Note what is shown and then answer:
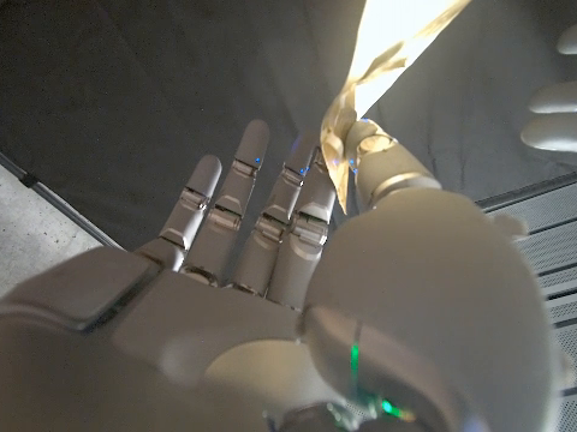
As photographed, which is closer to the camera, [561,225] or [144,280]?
[144,280]

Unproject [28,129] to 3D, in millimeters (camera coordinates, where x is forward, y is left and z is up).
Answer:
(512, 536, 166)

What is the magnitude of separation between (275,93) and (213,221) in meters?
0.465

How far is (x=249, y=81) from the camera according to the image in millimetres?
512

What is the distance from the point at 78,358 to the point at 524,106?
81.6cm

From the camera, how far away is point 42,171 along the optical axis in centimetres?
57.1

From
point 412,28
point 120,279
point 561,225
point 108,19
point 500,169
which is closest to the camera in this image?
point 120,279

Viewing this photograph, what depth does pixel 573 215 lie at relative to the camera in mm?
1210

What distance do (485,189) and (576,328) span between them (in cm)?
87.2

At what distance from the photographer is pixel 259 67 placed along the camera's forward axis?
500mm

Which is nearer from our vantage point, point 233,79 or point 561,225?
point 233,79

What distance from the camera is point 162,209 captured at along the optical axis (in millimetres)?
675

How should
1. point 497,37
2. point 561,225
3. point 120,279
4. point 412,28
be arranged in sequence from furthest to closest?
point 561,225 → point 497,37 → point 412,28 → point 120,279

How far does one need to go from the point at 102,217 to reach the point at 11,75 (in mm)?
326

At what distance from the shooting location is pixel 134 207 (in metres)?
0.663

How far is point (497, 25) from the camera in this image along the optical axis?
0.519m

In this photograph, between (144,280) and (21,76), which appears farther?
(21,76)

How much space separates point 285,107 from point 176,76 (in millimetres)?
214

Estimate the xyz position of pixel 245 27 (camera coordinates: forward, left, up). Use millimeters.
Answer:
(460, 75, 297)

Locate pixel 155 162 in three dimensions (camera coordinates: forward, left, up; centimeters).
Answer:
(59.1, 30.5, 11.3)

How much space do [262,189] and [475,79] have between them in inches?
18.98

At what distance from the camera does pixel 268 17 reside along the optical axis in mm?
457

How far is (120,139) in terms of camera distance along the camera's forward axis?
55.0 cm
